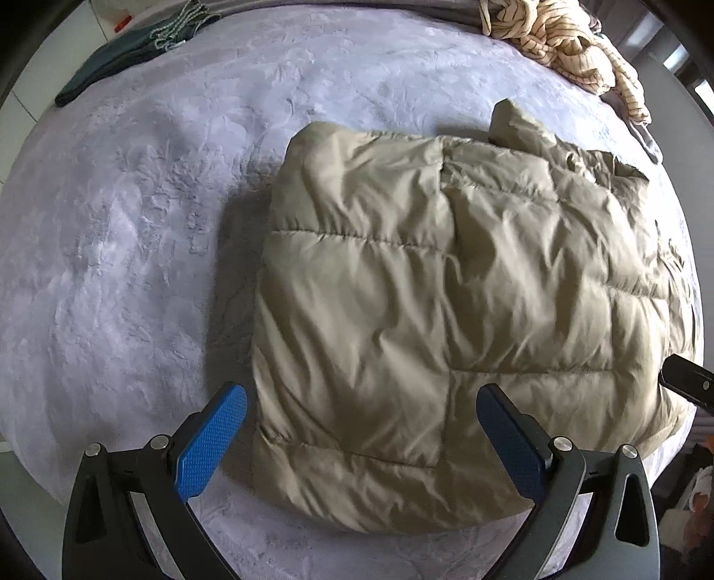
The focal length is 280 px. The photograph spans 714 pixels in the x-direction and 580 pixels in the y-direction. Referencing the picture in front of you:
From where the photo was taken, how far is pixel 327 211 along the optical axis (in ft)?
0.448

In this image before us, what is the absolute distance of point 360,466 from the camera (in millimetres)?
133

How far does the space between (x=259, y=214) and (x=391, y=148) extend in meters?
0.106

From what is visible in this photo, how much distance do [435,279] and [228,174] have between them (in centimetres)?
18.1

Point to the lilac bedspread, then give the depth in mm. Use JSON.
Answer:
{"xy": [133, 246], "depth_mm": 169}

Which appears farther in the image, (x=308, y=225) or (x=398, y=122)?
(x=398, y=122)

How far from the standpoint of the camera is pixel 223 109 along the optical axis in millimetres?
198

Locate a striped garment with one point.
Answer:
(567, 48)

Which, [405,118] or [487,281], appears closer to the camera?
[487,281]

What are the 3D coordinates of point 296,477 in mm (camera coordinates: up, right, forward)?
(-93, -34, 126)

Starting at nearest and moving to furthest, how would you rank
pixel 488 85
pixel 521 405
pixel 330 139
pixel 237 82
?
pixel 521 405 → pixel 330 139 → pixel 237 82 → pixel 488 85

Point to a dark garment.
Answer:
[116,62]

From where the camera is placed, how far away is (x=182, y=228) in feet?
0.586

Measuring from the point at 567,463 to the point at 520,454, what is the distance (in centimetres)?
1.8

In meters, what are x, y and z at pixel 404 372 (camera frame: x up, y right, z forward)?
(-0.033, 0.022, 0.129)

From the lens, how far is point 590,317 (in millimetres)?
118

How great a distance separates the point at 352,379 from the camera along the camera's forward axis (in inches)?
5.12

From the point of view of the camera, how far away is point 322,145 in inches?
5.62

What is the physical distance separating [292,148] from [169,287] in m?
0.131

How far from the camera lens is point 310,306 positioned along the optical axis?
13.1cm
